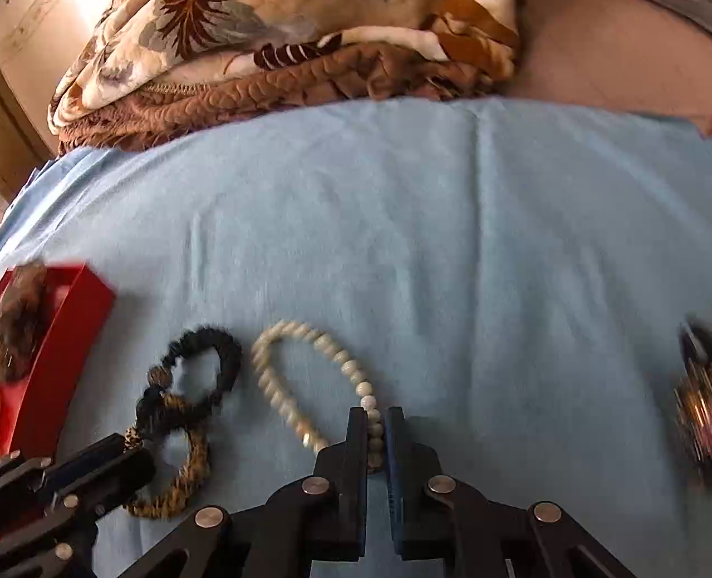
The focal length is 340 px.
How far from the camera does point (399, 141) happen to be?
22.4 centimetres

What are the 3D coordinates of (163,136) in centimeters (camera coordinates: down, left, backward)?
(-20.0, 24.3, -35.4)

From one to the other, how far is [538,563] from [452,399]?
75 millimetres

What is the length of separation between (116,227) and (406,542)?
12.67 inches

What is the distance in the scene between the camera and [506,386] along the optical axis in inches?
4.59

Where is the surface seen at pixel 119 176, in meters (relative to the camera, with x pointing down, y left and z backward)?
(-0.148, 0.291, -0.333)

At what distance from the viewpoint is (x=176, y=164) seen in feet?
0.964

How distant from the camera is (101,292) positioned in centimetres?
18.6

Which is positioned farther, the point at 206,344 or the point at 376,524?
the point at 206,344

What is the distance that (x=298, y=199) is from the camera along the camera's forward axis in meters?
0.205

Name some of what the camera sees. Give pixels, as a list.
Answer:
- white pearl bracelet (276, 384)

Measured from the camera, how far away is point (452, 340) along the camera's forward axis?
132 millimetres

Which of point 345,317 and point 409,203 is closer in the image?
point 345,317

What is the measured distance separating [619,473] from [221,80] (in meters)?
0.427

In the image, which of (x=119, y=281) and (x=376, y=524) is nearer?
(x=376, y=524)

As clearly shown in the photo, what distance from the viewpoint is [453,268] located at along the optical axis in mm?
152

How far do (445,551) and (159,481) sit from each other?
0.131 m

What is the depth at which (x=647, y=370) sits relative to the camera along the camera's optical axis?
0.101 metres
